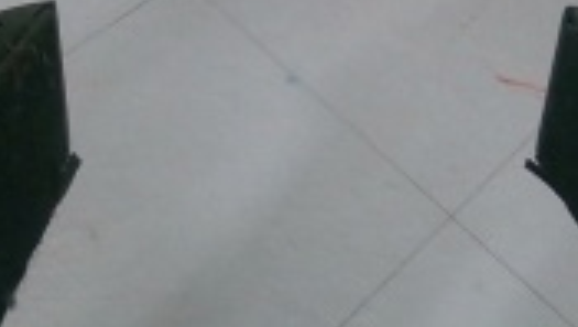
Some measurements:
Question: Would you say the surface at [265, 199] lies more than 10 cm from where the camera is? (Y/N)
Answer: Y

Question: Would you say the surface at [305, 209] lies more than 7 cm from where the camera is? (Y/N)
Answer: Y

Question: Would you say the surface at [417, 117] lies more than 25 cm from where the camera is? (Y/N)
Answer: N

Question: Would you say the surface at [18, 14] lies more than 4.3 cm from where the camera is? (Y/N)
Answer: Y

Question: Would you say the surface at [404, 216] lies more than 20 cm from where the camera is? (Y/N)
Answer: N

Question: Would you say the surface at [447, 176] lies more than 11 cm from where the camera is? (Y/N)
Answer: Y

